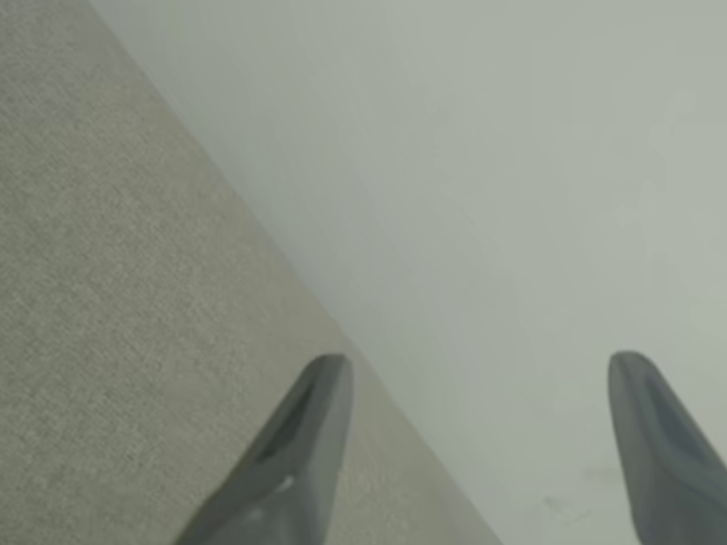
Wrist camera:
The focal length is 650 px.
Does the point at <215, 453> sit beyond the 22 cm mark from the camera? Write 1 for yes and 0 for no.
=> 1
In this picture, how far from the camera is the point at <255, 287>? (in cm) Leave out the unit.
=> 40.3
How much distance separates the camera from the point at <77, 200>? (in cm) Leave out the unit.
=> 29.6
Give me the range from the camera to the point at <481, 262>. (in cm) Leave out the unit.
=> 69.1
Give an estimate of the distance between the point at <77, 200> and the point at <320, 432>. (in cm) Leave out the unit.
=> 23.8
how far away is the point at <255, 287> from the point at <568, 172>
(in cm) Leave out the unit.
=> 36.5
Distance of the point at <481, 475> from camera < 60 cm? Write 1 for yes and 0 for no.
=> 0
